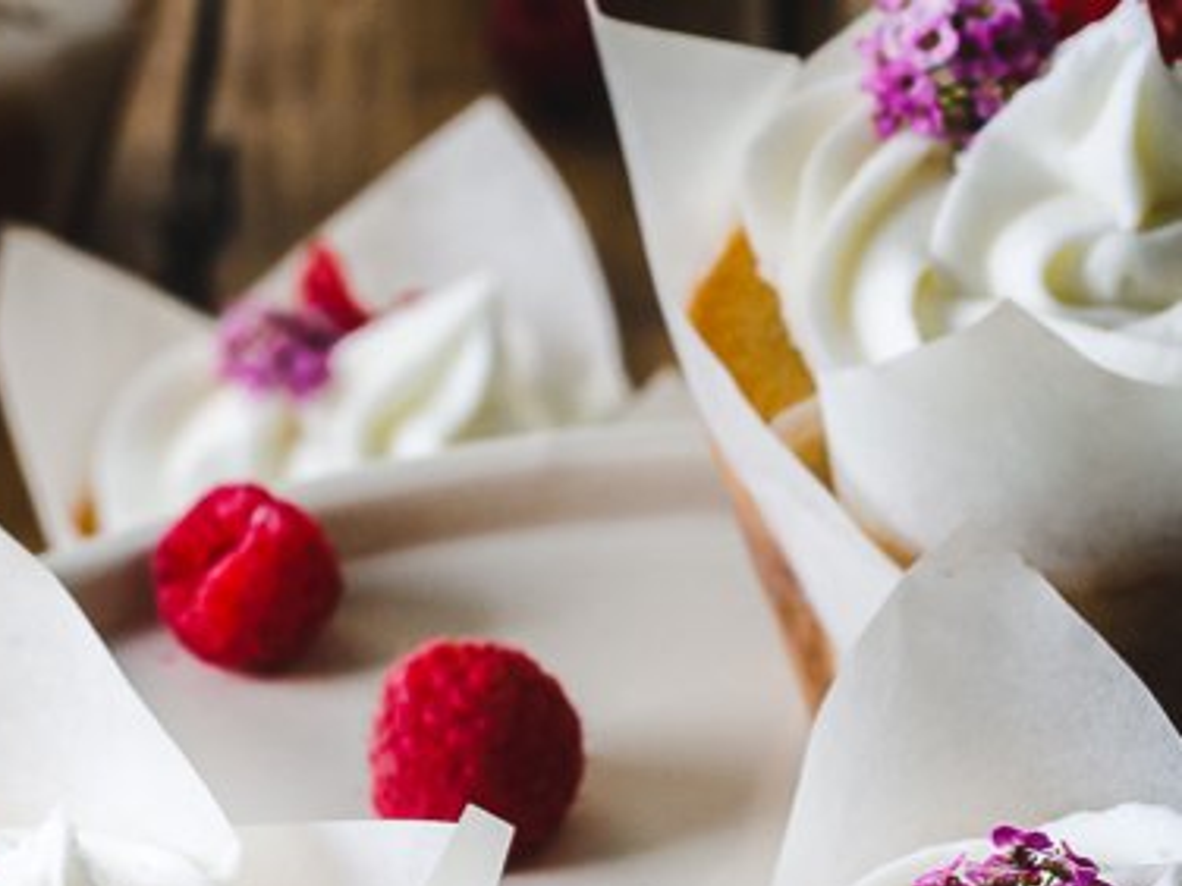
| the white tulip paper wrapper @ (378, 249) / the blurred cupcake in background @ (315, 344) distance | 4.5 centimeters. |
